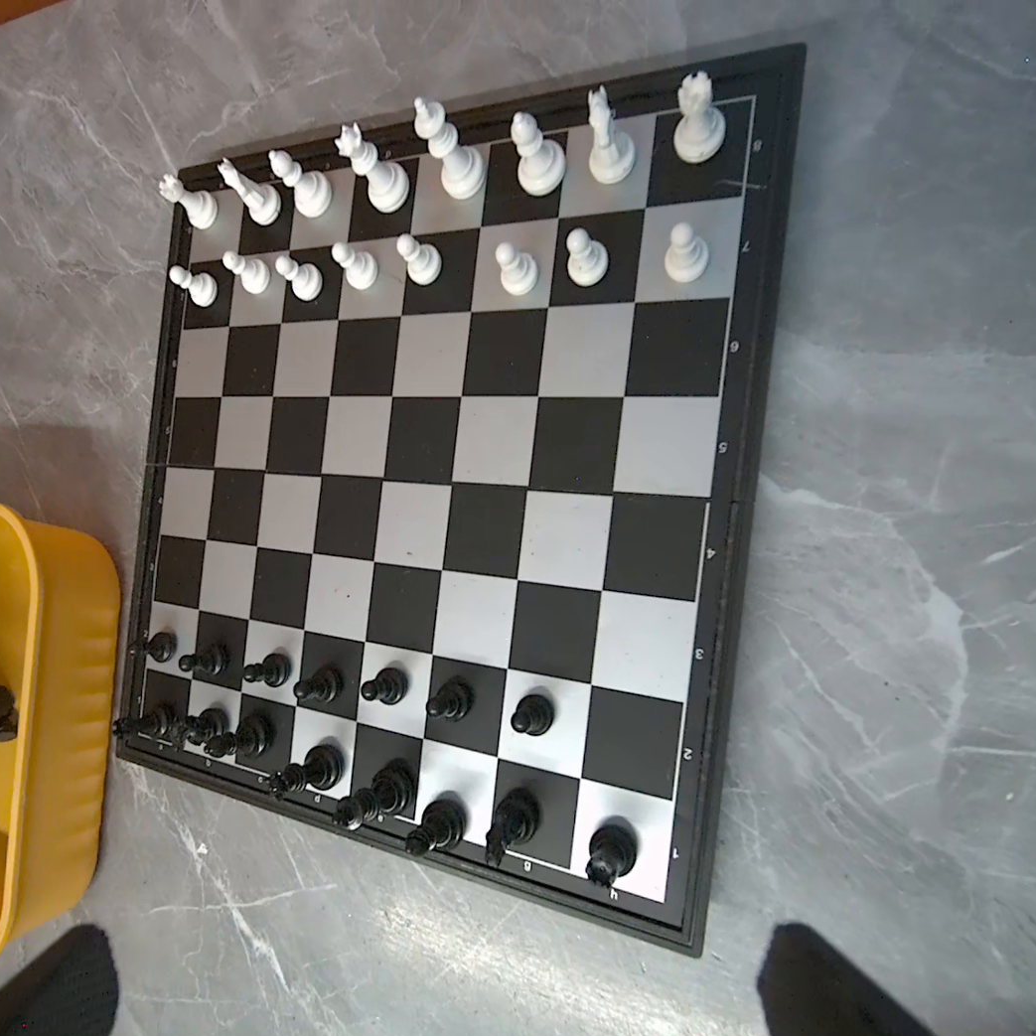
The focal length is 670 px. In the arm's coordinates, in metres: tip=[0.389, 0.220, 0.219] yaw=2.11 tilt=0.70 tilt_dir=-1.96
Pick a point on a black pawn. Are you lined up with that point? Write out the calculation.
Black pawn: pixel (533, 709)
Spot straight below the gripper: (644, 749)
Gap right in the image ≈ -0.041 m
Gap up in the image ≈ 0.013 m
Image right, in the arm's axes = (cos(yaw), sin(yaw)) = (cos(2.11), sin(2.11)) = (-0.513, 0.858)
Image up, in the arm's axes = (-sin(yaw), cos(yaw)) = (-0.858, -0.513)
Move = gap right × image right + gap up × image up = -0.041 × (-0.513, 0.858) + 0.013 × (-0.858, -0.513) = (0.010, -0.042) m
Target = tip + move = (0.389, 0.220) + (0.010, -0.042) = (0.399, 0.178) m
Distance to move = √(0.010² + (-0.042)²) = 0.043 m
Lined up (within 0.02 m)? 0.043 ≥ 0.02, so no
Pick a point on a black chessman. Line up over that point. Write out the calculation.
Black chessman: pixel (441, 825)
Spot straight below the gripper: (644, 749)
Gap right in the image ≈ -0.083 m
Gap up in the image ≈ -0.033 m
Image right, in the arm's axes = (cos(yaw), sin(yaw)) = (cos(2.11), sin(2.11)) = (-0.513, 0.858)
Image up, in the arm's axes = (-sin(yaw), cos(yaw)) = (-0.858, -0.513)
Move = gap right × image right + gap up × image up = -0.083 × (-0.513, 0.858) + (-0.033) × (-0.858, -0.513) = (0.071, -0.054) m
Target = tip + move = (0.389, 0.220) + (0.071, -0.054) = (0.460, 0.166) m
Distance to move = √(0.071² + (-0.054)²) = 0.089 m
Already lined up (within 0.02 m)? 0.089 ≥ 0.02, so no
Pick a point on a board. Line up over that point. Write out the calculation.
Board: pixel (454, 474)
Spot straight below the gripper: (644, 749)
Gap right in the image ≈ -0.078 m
Gap up in the image ≈ 0.109 m
Image right, in the arm's axes = (cos(yaw), sin(yaw)) = (cos(2.11), sin(2.11)) = (-0.513, 0.858)
Image up, in the arm's axes = (-sin(yaw), cos(yaw)) = (-0.858, -0.513)
Move = gap right × image right + gap up × image up = -0.078 × (-0.513, 0.858) + 0.109 × (-0.858, -0.513) = (-0.054, -0.123) m
Target = tip + move = (0.389, 0.220) + (-0.054, -0.123) = (0.335, 0.097) m
Distance to move = √((-0.054)² + (-0.123)²) = 0.134 m
Already lined up (within 0.02 m)? 0.134 ≥ 0.02, so no
